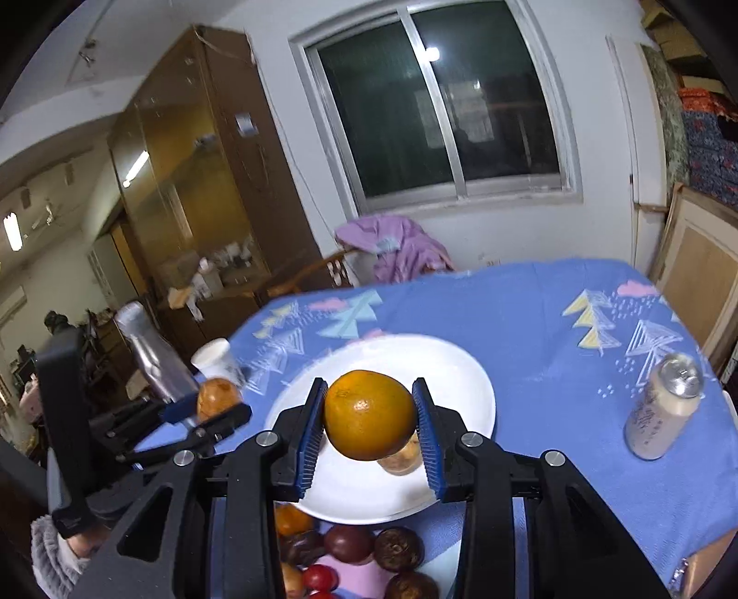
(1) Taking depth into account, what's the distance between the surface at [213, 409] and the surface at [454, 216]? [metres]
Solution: 1.267m or so.
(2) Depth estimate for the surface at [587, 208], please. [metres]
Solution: Approximately 0.942m.
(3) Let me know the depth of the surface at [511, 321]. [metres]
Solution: The depth is 0.387m.
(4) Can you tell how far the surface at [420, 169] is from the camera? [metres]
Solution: The surface at [420, 169] sits about 1.284m away.
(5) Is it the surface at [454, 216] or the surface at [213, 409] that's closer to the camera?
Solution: It looks like the surface at [213, 409] is nearer.
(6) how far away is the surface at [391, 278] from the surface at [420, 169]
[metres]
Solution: Estimated: 0.629m.
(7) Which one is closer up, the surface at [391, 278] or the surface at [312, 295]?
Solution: The surface at [312, 295].
